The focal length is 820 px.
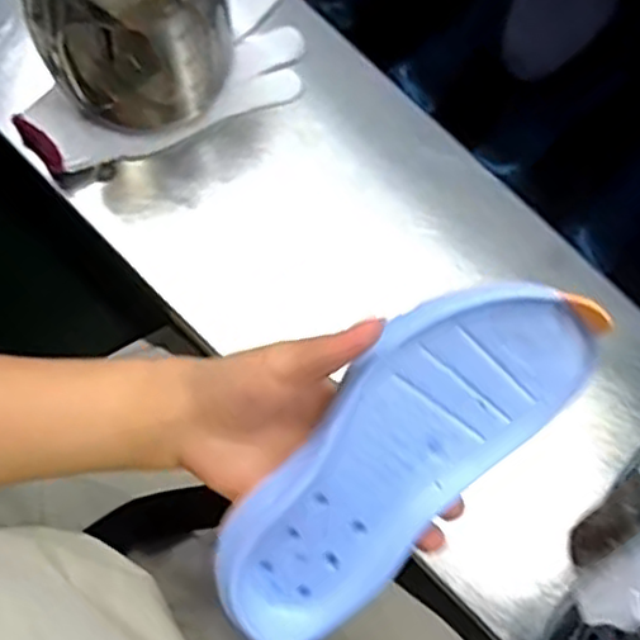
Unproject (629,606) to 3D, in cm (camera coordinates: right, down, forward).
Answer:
(11.1, 10.4, 29.4)

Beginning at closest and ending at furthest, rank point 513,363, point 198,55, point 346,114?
1. point 513,363
2. point 198,55
3. point 346,114

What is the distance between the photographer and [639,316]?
63.2 centimetres

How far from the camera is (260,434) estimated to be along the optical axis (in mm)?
371

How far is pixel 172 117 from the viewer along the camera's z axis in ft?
1.988

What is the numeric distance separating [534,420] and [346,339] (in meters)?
0.100

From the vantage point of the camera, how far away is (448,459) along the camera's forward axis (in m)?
0.363

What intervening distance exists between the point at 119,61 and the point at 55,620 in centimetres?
44.4

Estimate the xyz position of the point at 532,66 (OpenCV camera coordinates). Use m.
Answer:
(0.168, -0.198, 0.689)

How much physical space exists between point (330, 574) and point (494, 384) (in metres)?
0.112

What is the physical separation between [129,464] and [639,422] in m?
0.375

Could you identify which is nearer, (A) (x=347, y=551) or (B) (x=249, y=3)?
(A) (x=347, y=551)

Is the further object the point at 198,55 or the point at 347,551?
the point at 198,55

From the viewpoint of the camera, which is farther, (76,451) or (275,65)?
(275,65)

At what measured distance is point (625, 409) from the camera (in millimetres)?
589

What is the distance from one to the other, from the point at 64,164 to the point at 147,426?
0.973ft

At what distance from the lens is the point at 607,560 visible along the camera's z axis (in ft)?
0.989

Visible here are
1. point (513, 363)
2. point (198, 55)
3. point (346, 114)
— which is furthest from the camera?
point (346, 114)

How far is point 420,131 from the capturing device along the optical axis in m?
0.640

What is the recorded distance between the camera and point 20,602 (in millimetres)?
277

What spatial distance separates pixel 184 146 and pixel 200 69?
0.077 meters

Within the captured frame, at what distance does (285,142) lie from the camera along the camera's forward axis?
63.3cm

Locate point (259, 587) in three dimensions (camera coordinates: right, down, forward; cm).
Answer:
(-2.7, 12.0, 35.6)
